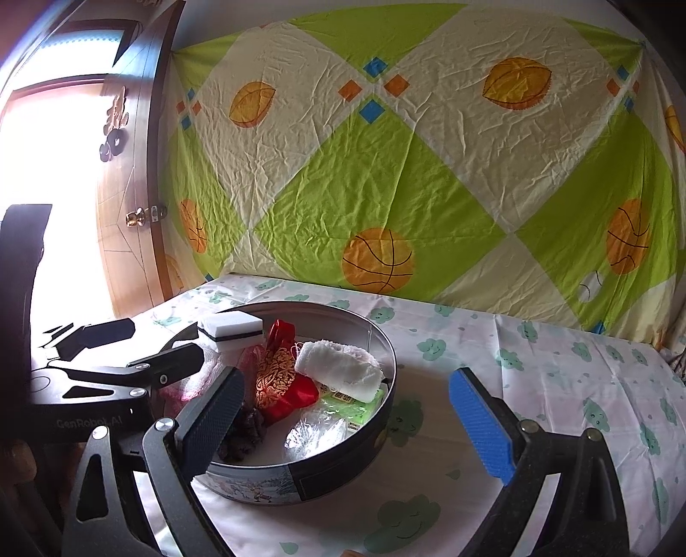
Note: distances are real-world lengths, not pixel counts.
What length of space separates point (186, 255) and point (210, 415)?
87.7 centimetres

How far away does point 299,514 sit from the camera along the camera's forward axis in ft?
0.504

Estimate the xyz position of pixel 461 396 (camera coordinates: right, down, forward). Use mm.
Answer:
(50, 44, 100)

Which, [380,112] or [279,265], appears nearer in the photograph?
[380,112]

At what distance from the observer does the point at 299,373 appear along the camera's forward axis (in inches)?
9.24

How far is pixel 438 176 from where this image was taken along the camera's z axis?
15.77 inches

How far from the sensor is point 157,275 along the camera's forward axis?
0.738 m

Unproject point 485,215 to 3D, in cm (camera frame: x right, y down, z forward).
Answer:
(24.3, -13.9, 39.6)

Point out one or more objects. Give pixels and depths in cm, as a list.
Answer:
- round metal tin (343, 446): 15.9 cm
- dark purple scrunchie (242, 437): 19.3 cm
- rolled white towel (339, 369): 22.7 cm

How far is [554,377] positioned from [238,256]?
73.0cm

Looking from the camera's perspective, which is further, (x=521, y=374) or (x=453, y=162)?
(x=453, y=162)

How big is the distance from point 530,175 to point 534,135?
0.077m

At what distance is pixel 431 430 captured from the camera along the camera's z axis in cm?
23.6

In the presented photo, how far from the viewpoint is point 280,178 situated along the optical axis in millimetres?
513

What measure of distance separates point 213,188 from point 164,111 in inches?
16.58

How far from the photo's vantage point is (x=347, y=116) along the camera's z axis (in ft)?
1.356

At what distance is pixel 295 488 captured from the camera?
15.2 centimetres

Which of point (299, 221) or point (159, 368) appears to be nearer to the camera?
point (159, 368)
